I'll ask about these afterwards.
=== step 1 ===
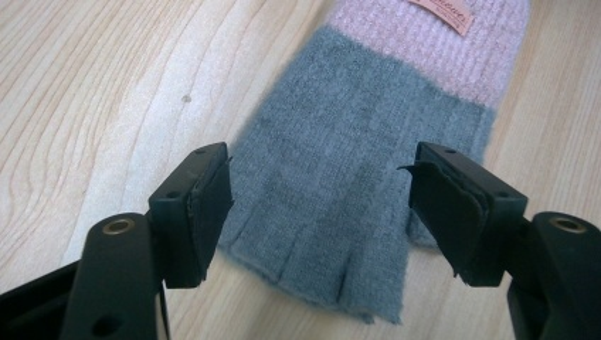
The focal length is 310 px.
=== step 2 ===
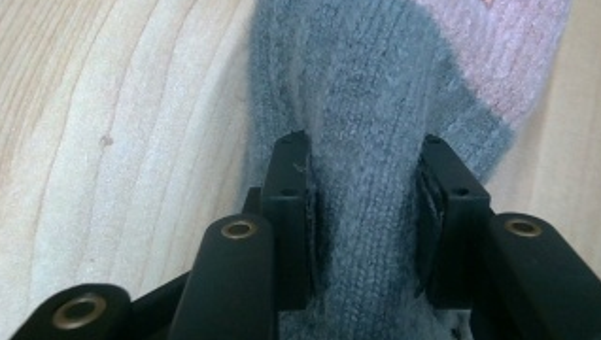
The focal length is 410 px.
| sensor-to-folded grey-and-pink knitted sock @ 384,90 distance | 7.8 cm |
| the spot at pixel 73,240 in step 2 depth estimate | 14.1 cm |
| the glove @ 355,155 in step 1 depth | 15.0 cm |
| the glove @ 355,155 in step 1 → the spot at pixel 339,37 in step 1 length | 6.5 cm |
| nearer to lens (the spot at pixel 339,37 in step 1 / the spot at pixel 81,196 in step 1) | The spot at pixel 81,196 in step 1 |
